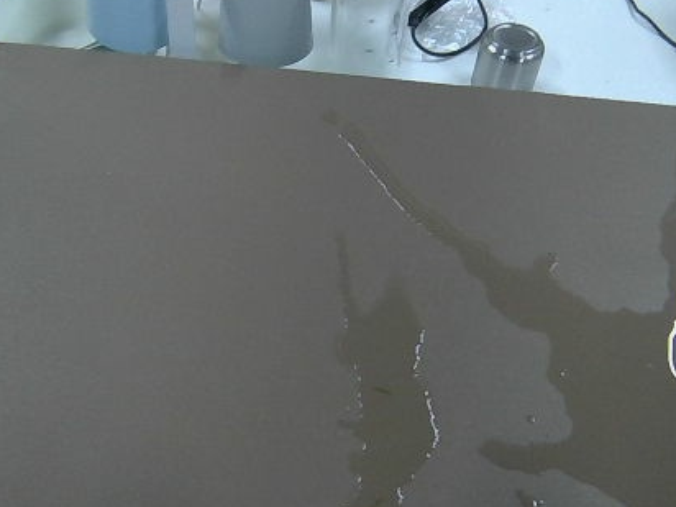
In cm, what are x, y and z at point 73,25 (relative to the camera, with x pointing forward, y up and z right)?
(68.6, 20.5, -23.8)

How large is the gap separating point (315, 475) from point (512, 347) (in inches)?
4.94

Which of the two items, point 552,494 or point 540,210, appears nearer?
point 552,494

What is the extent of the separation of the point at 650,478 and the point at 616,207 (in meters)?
0.18

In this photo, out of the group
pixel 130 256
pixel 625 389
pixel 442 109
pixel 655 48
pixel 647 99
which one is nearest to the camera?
pixel 625 389

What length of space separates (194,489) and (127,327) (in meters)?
0.10

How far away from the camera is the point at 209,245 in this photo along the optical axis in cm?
42.7

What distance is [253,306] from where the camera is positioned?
40.2 cm

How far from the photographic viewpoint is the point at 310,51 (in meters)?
0.60

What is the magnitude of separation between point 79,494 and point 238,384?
0.09 m

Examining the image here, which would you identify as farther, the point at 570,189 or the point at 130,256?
the point at 570,189

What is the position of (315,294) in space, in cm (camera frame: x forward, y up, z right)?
(41.0, -2.2, -1.2)

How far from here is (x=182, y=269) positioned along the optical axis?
1.360 feet

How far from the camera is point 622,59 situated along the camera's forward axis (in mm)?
763

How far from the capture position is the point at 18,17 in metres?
0.66

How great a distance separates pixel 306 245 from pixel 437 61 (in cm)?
36.8

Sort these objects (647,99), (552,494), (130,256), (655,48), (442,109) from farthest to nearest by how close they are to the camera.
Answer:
(655,48) > (647,99) > (442,109) > (130,256) > (552,494)

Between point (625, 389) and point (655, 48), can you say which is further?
point (655, 48)

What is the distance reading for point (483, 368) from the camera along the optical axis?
38.7 centimetres

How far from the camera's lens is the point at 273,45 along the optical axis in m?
0.57

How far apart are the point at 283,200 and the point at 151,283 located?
0.09 m

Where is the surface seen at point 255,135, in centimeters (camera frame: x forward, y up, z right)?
(49.1, 7.6, -5.3)

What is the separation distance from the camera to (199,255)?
0.42 metres
